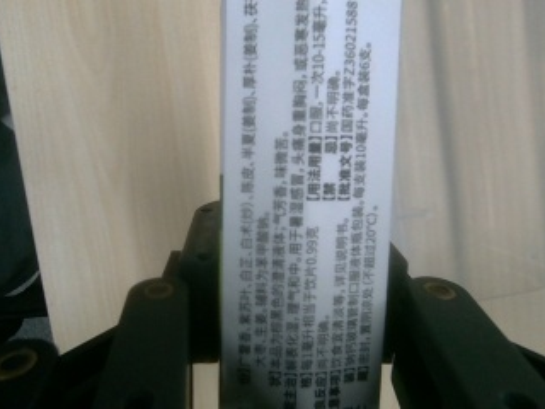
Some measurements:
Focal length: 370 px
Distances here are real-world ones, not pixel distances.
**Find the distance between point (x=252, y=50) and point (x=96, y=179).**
22.4cm

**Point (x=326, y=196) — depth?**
6.6cm

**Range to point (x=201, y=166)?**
25.9cm

